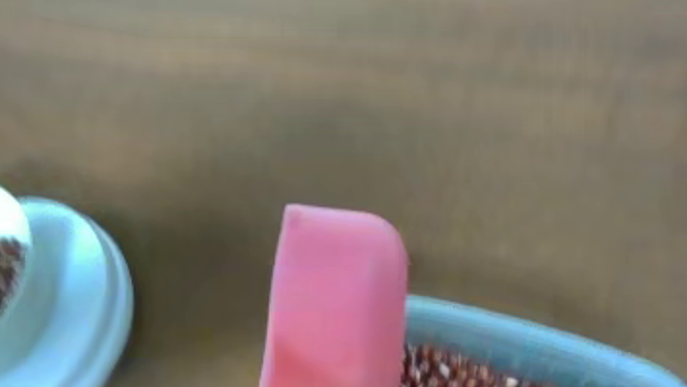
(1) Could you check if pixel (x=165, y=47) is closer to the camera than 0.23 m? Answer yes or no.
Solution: no
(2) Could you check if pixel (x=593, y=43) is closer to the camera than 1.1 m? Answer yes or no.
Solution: yes
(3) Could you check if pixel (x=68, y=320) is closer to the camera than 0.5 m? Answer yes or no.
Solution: yes
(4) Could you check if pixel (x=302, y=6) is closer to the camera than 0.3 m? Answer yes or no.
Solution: no
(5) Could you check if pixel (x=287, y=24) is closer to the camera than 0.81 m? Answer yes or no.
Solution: yes
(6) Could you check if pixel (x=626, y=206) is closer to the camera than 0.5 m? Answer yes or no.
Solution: yes
